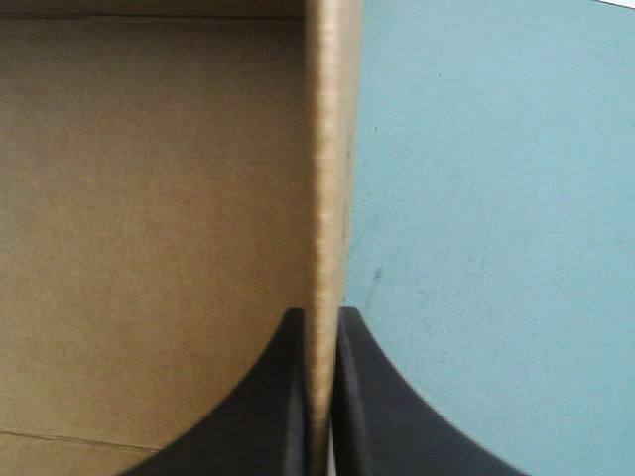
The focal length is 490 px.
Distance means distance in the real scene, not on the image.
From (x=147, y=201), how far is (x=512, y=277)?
0.334 metres

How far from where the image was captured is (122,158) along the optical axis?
18.3 centimetres

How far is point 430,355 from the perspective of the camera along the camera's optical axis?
0.399m

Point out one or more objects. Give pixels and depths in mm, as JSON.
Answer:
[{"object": "bare teal-green cover", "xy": [496, 198], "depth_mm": 445}, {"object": "box", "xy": [148, 198], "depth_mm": 185}]

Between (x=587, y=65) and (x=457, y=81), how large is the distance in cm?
13.1

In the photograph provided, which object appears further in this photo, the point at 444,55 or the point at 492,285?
the point at 444,55

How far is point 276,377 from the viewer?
3.38 inches

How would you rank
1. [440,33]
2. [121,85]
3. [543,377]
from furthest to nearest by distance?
[440,33]
[543,377]
[121,85]

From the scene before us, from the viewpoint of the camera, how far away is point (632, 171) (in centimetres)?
45.2

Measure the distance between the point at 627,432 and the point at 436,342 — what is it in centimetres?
15.5

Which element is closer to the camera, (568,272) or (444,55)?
(568,272)

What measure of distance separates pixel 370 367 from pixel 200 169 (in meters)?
0.114

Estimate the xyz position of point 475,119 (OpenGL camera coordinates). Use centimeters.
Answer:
(15.3, 9.2, -47.5)

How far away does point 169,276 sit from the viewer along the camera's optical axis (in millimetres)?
190

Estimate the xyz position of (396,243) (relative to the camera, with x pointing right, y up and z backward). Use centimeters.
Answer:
(7.1, -2.5, -43.3)

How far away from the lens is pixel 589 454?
1.217ft

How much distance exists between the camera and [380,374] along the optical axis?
0.088 m

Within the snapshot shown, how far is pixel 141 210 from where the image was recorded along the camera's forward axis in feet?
0.611
